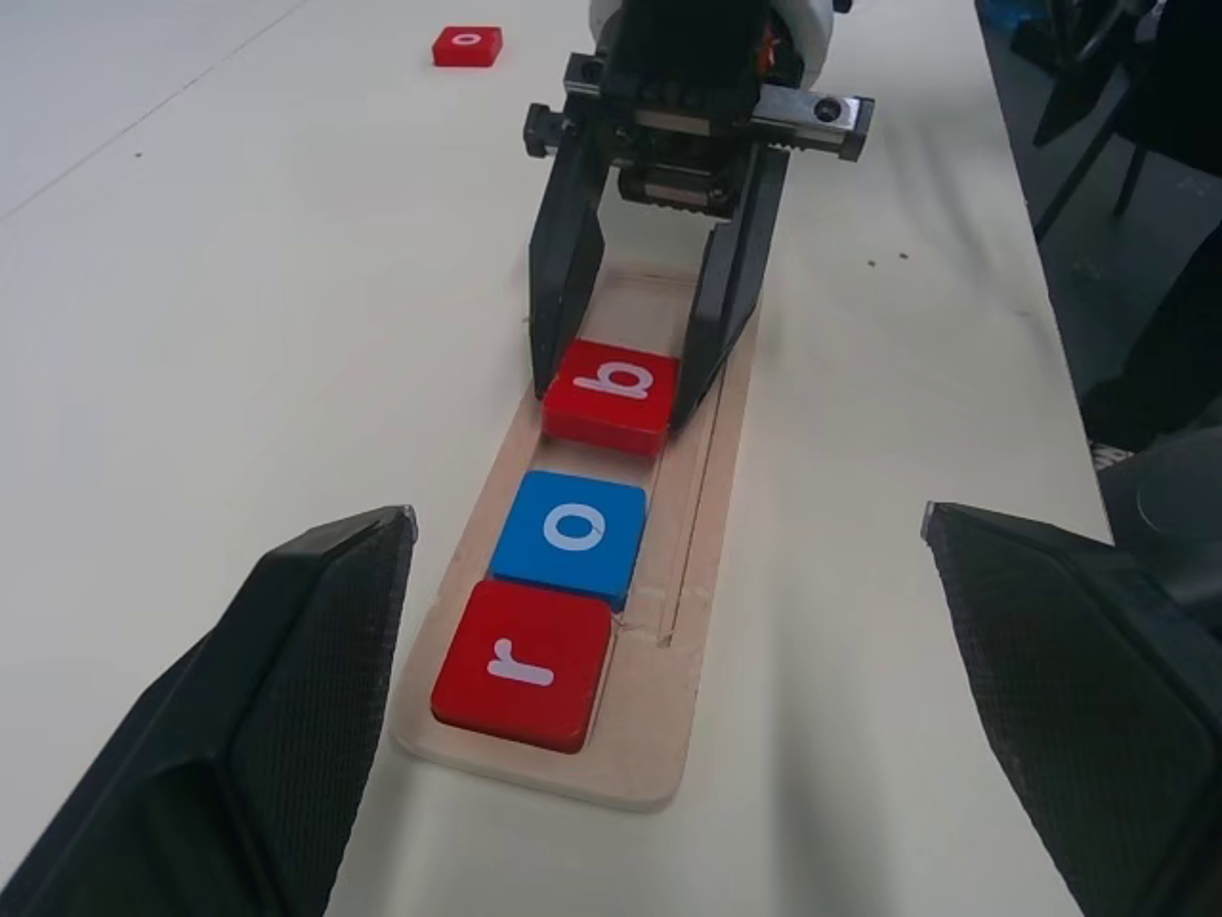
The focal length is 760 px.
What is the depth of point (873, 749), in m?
0.157
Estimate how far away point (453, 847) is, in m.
0.143
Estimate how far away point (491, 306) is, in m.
0.244
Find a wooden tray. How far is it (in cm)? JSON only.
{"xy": [631, 763], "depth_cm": 14.8}
